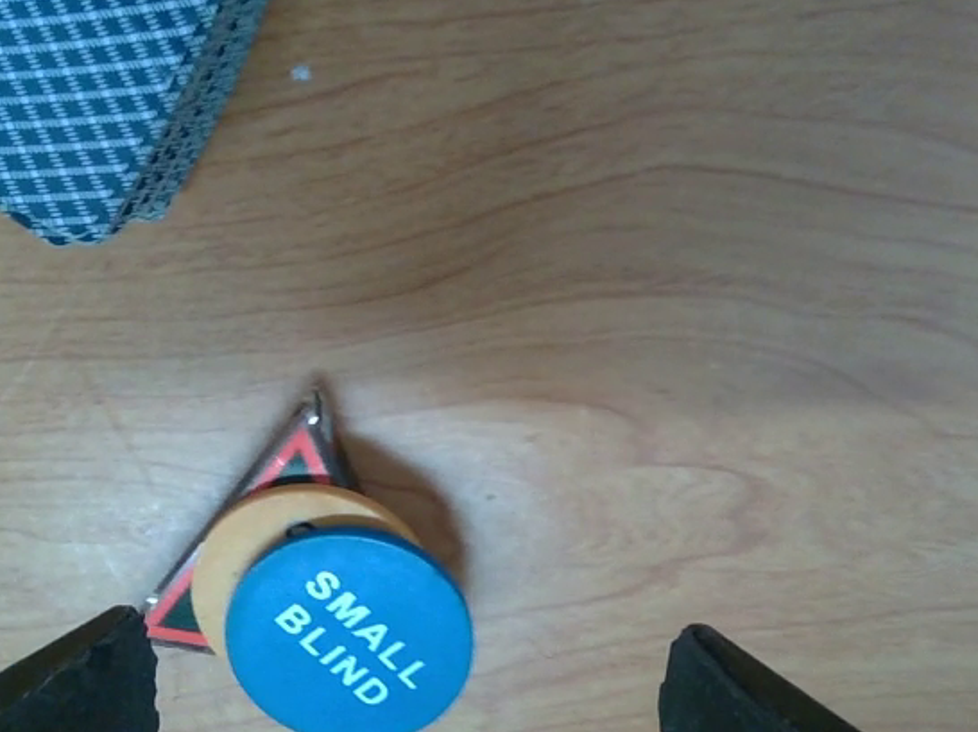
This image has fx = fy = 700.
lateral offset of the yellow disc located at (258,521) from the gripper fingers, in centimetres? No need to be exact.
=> left: 3 cm
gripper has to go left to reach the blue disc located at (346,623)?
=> yes
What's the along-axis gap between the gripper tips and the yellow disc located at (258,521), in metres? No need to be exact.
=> 0.04 m
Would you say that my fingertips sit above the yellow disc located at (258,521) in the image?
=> no
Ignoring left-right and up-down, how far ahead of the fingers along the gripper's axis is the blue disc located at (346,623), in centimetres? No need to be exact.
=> 3 cm
